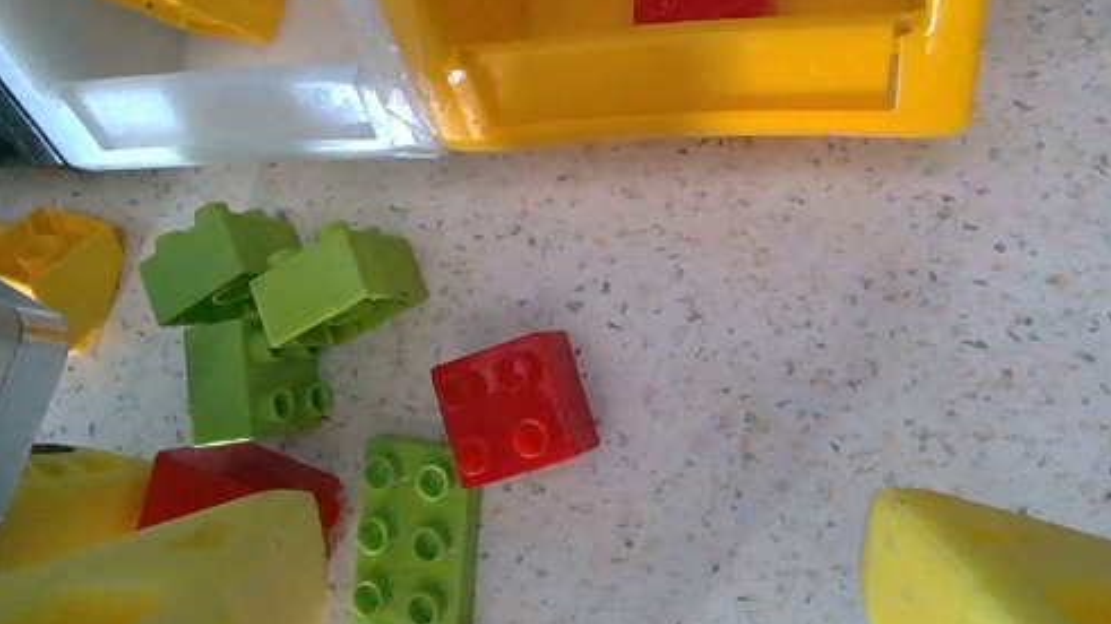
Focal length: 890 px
| the lime green lego at (x=410, y=616) depth from viewpoint | 22.3 cm |
| width of the red lego block at (x=512, y=401) in scene | 3.5 cm |
| the red lego block at (x=512, y=401) depth from viewpoint | 21.5 cm |
